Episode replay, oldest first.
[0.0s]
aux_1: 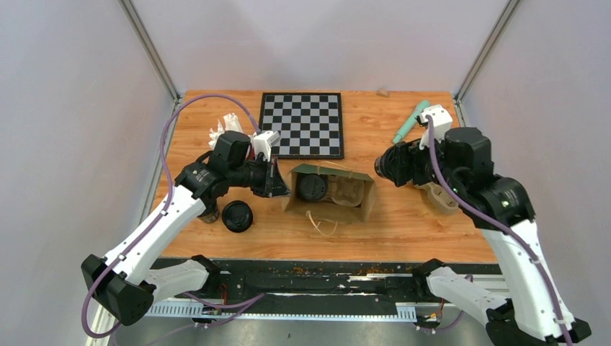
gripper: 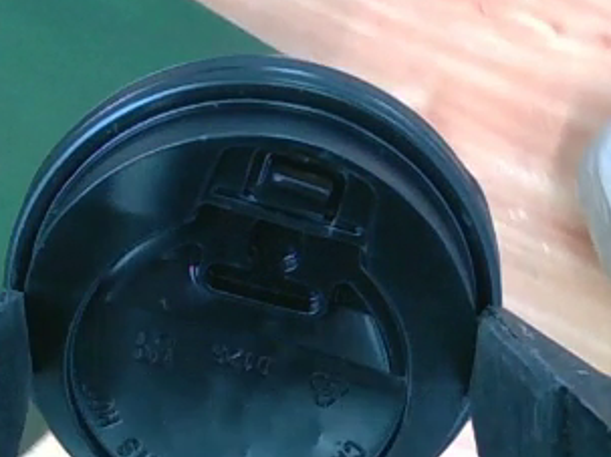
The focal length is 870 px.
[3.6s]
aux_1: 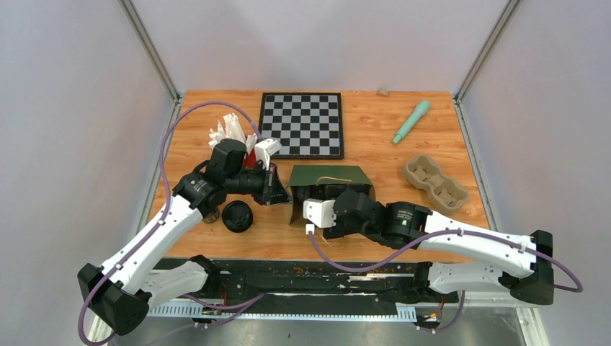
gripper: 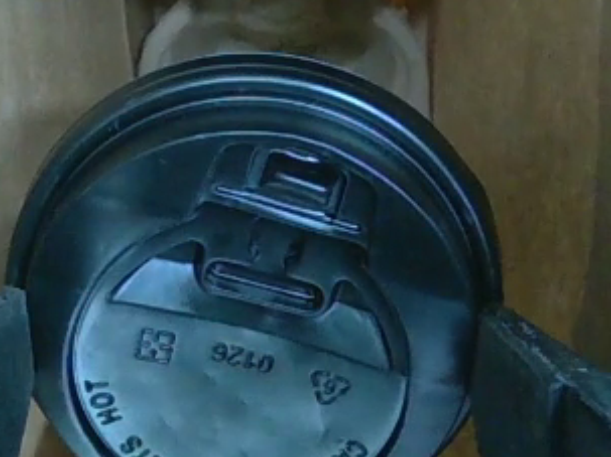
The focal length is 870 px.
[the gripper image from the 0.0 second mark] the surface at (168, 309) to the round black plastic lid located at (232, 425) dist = 2 centimetres
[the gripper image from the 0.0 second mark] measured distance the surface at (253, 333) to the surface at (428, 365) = 3 centimetres
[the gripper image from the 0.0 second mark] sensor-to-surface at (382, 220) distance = 13 centimetres
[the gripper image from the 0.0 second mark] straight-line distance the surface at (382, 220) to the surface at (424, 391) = 3 centimetres
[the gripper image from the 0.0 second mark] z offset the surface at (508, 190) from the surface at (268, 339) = 34 centimetres
